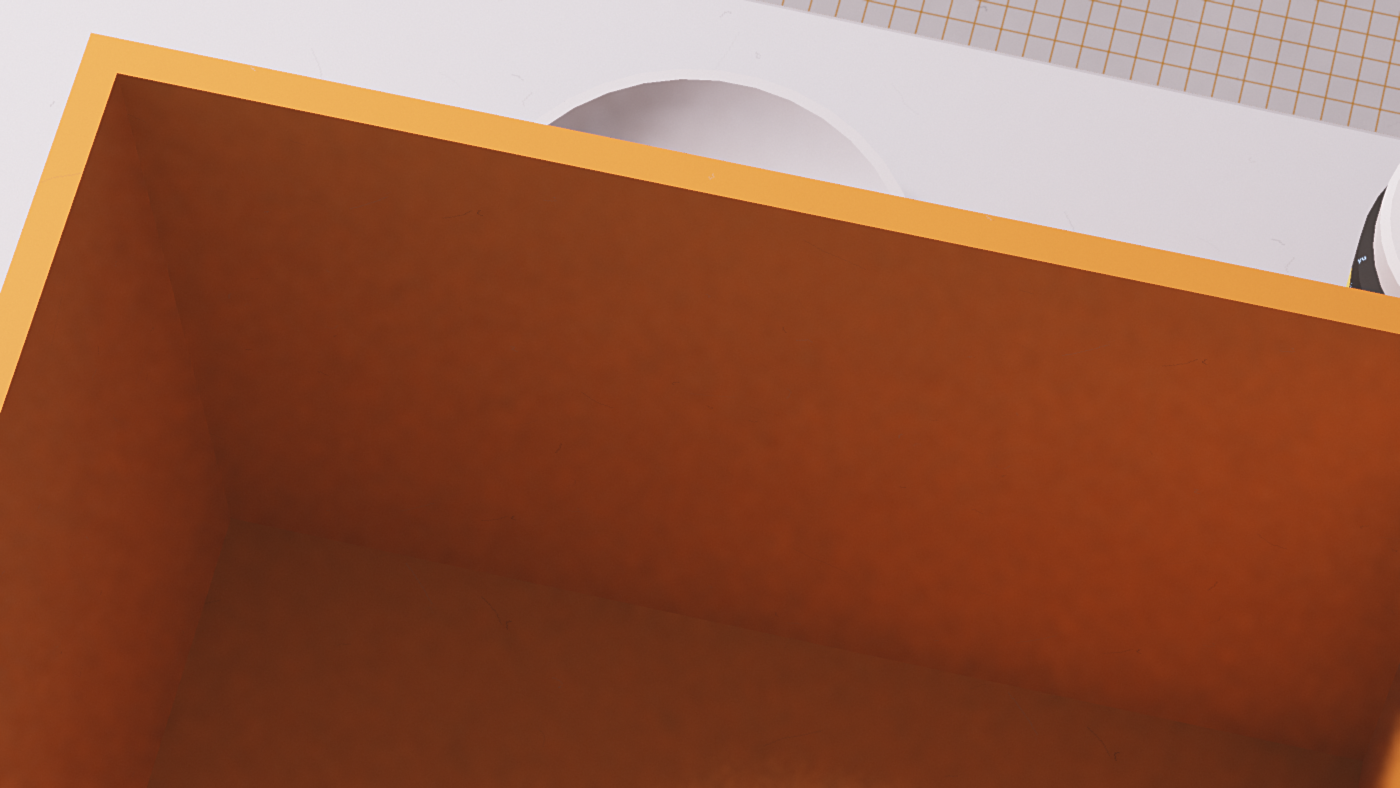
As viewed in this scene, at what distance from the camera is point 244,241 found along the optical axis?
0.903 m

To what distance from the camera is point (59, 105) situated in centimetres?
109.9

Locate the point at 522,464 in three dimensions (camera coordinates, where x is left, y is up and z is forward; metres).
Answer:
(0.041, -0.016, 0.973)

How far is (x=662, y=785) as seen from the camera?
101.1cm

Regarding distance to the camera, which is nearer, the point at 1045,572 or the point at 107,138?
the point at 107,138

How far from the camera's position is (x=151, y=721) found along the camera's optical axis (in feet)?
3.285

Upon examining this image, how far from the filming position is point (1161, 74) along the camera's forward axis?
1998 millimetres

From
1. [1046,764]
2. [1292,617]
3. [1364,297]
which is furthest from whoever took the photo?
[1046,764]

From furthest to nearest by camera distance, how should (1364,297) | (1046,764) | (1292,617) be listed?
(1046,764)
(1292,617)
(1364,297)

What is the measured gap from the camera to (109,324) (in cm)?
88.4

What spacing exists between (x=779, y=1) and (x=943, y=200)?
0.943 metres

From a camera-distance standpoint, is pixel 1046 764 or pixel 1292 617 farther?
pixel 1046 764

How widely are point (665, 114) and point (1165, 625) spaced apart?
19.7 centimetres

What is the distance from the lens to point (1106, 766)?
101.2 centimetres

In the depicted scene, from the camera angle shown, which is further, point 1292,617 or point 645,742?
point 645,742

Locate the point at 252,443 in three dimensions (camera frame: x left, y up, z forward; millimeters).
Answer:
(107, -12, 998)

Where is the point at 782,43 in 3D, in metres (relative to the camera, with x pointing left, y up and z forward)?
(-0.022, 0.092, 1.106)

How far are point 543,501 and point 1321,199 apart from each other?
232 millimetres

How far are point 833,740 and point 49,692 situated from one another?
0.685 feet

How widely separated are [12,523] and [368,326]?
0.377 feet

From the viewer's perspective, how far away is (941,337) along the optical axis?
867mm

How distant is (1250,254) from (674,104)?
0.502 ft

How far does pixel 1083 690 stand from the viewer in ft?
3.326
